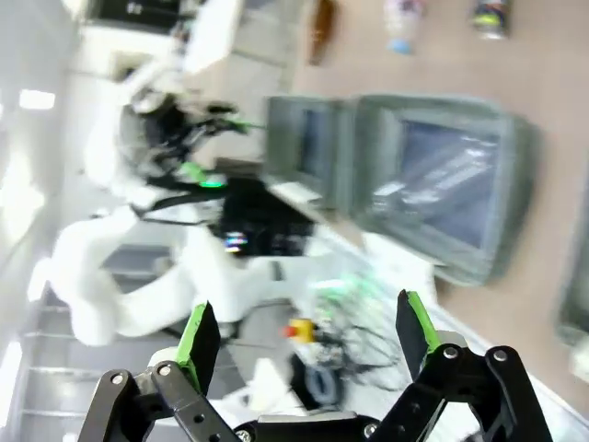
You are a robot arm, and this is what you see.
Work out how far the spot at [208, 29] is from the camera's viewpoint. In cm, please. 196 cm, roughly.
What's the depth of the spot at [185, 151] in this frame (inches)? Maybe 18 in.
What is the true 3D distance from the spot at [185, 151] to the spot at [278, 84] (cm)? roughly 175 cm
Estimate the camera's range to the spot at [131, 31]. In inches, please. It's 177 in away.
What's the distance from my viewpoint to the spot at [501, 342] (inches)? Looks like 15 in.
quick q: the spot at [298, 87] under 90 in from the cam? yes
